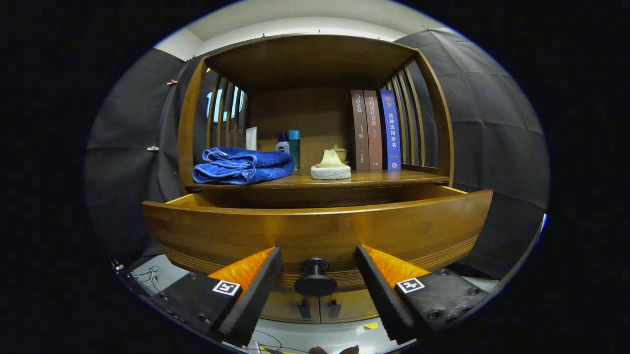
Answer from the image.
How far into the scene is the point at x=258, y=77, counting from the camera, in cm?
40.3 centimetres
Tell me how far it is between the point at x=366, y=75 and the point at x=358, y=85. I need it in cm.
9.2 centimetres
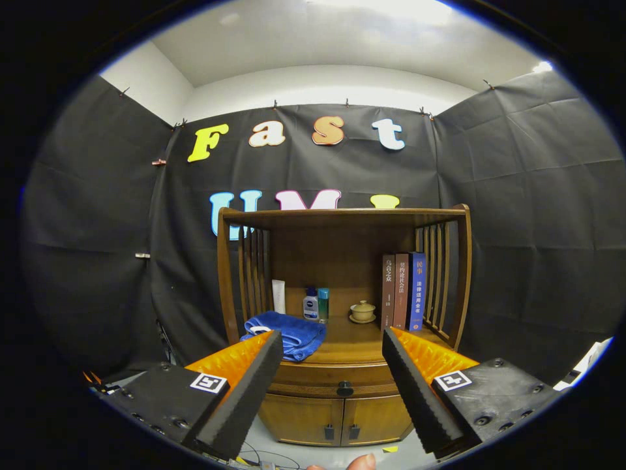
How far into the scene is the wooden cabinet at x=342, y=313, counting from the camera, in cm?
75.5 centimetres
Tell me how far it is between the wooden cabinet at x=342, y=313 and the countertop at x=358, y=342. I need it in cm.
23.6 centimetres
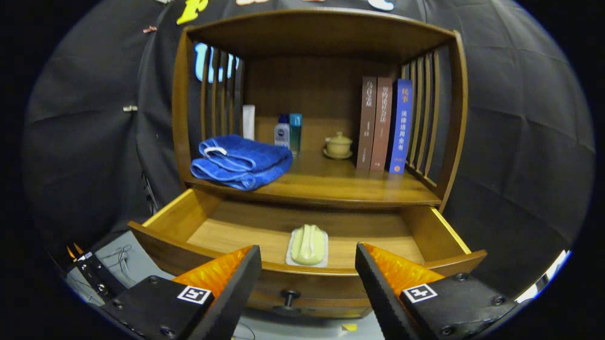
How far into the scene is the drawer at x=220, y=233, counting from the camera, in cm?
38.5 centimetres
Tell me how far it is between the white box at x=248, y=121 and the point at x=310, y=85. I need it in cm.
24.5 centimetres
